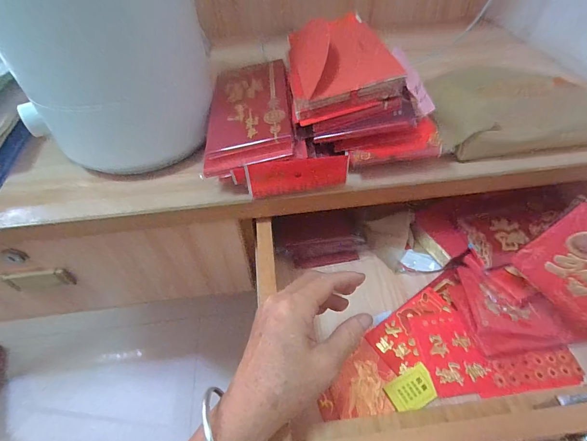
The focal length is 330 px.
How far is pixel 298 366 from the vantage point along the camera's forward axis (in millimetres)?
219

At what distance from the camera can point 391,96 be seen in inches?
12.33

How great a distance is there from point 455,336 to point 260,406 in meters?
0.28

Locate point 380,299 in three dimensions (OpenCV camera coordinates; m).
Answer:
(0.113, 0.103, 0.427)

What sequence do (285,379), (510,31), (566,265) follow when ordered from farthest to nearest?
(510,31) → (566,265) → (285,379)

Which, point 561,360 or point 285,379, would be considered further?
point 561,360

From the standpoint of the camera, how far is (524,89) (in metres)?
0.39

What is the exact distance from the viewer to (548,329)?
1.253 ft

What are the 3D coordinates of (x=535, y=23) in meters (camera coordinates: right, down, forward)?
(0.423, -0.344, 0.572)

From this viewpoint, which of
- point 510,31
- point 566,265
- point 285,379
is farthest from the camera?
point 510,31

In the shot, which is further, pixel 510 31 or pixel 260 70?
pixel 510 31

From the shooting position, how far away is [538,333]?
38.1cm

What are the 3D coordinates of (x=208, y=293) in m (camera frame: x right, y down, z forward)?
(-0.122, 0.105, 0.474)

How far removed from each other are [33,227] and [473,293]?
20.06 inches

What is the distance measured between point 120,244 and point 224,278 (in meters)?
0.14

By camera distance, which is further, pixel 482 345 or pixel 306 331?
pixel 482 345

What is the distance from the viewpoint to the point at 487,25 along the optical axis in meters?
0.65

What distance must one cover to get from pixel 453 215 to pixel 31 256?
52.7cm

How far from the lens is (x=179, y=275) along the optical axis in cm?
44.8

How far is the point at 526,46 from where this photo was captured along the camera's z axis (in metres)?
0.58

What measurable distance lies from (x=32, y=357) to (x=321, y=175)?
1.28m

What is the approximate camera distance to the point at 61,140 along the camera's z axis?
1.170 ft

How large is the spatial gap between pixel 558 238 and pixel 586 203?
0.04 meters
